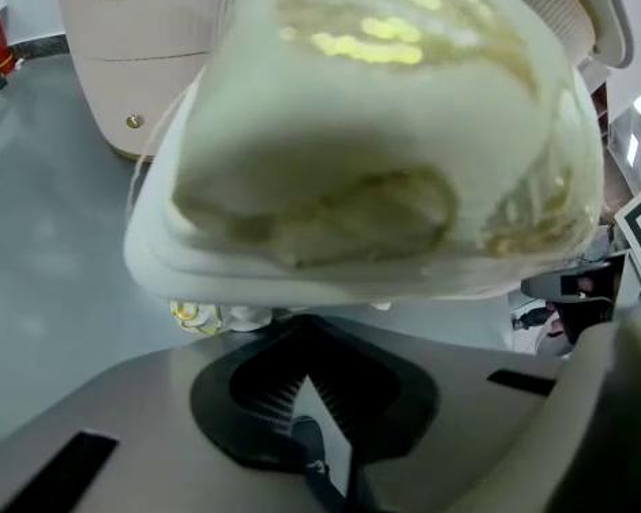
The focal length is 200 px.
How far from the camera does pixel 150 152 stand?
30.1 centimetres

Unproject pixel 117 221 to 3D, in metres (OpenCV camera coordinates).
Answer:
(-0.396, -0.051, 0.293)

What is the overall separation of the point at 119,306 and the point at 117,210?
18.9cm

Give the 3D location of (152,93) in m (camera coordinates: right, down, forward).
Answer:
(-0.249, -0.232, 0.185)

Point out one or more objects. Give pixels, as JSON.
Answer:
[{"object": "cushion", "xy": [385, 118]}]

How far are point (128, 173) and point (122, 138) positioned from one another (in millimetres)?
90

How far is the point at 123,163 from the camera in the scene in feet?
1.006

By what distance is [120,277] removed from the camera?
28.4 centimetres

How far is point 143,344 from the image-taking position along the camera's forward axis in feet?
0.932

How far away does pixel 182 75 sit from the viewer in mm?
187

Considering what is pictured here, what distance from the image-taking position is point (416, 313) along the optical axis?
538mm

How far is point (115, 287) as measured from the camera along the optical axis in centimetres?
27.6

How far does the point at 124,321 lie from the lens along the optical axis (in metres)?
0.275
